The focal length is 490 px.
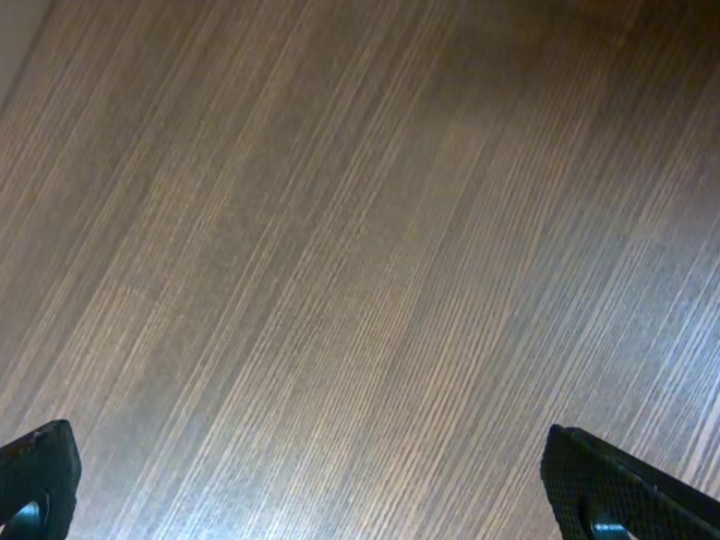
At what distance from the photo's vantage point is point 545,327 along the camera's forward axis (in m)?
0.299

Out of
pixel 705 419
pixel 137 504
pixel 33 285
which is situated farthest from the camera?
pixel 33 285

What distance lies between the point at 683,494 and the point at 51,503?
0.099m

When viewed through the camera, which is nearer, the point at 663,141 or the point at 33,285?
the point at 663,141

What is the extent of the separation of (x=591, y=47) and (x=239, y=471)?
349 mm

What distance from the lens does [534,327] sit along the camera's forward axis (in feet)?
0.981

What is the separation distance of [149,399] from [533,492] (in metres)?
0.245

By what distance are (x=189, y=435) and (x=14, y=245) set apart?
19.1cm

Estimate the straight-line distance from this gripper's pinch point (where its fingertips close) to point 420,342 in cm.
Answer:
21.4

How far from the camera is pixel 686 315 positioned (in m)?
0.293

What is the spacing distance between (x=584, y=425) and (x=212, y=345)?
0.759 feet

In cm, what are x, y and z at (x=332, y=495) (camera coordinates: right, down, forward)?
(-1.7, 13.9, 29.7)

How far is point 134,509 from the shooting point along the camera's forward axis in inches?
12.05

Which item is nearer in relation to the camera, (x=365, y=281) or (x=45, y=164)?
(x=365, y=281)

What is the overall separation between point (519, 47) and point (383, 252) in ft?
0.522

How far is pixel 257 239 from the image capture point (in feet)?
1.049

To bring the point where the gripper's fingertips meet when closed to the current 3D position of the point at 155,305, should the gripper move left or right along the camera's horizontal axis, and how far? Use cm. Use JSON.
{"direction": "left", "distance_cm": 13.2}

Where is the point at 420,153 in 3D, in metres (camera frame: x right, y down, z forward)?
(0.038, -0.075, 0.317)

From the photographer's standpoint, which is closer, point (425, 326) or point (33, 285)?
point (425, 326)

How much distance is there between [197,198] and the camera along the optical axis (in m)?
0.326

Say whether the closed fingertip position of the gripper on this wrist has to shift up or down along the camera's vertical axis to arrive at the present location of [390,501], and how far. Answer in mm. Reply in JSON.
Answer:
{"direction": "down", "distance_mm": 105}

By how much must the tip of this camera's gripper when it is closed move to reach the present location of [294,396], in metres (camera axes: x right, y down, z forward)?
(-0.034, 0.046, 0.211)

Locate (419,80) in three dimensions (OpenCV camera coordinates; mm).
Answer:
(38, -125, 323)

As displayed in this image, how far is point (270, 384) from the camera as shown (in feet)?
1.010

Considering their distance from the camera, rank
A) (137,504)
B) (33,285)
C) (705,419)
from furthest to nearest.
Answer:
(33,285) → (137,504) → (705,419)

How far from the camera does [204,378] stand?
0.312 meters

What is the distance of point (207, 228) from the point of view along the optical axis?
0.323m
